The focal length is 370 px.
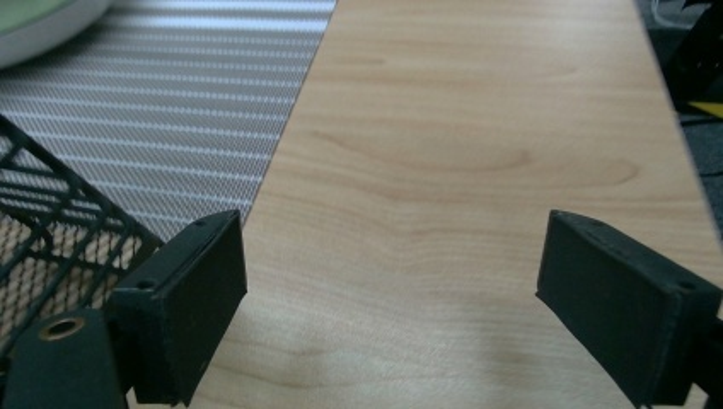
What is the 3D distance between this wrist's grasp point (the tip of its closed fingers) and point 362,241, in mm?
33

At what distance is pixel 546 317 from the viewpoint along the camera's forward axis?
0.402ft

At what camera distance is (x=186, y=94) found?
20.0cm

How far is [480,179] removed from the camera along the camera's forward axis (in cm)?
15.4

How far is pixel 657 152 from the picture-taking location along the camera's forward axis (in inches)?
6.05

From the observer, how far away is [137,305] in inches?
2.46

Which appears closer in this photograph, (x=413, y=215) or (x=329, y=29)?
(x=413, y=215)

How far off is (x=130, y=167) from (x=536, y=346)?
18.6 centimetres

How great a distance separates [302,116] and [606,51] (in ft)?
0.52

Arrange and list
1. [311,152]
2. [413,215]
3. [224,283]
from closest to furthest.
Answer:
[224,283], [413,215], [311,152]

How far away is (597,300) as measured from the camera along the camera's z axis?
3.04 inches

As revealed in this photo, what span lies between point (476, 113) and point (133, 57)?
205 millimetres

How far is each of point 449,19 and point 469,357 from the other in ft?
0.61

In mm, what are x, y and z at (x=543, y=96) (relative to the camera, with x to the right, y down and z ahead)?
(88, -52, 176)

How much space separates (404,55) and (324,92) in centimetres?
5.0

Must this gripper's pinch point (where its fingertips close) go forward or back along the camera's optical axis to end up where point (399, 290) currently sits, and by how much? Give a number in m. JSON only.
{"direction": "forward", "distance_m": 0.019}

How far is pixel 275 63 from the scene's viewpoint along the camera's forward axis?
8.17 inches

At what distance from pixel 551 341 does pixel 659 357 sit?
59mm

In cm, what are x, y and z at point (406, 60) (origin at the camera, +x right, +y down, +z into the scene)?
(2.5, -7.8, 19.9)

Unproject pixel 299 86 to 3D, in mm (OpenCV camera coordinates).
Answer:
(-32, -63, 195)

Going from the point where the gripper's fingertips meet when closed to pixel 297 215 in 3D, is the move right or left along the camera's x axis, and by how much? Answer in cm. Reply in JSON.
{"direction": "left", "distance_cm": 3.5}

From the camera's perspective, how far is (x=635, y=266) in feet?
0.22

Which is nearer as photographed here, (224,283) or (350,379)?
(224,283)

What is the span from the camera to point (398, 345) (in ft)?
0.40

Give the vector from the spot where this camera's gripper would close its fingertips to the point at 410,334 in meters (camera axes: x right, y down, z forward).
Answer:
(0.008, 0.035, 0.011)

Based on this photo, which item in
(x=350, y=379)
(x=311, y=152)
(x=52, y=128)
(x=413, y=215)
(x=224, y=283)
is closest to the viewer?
(x=224, y=283)

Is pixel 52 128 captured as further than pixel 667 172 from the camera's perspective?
Yes
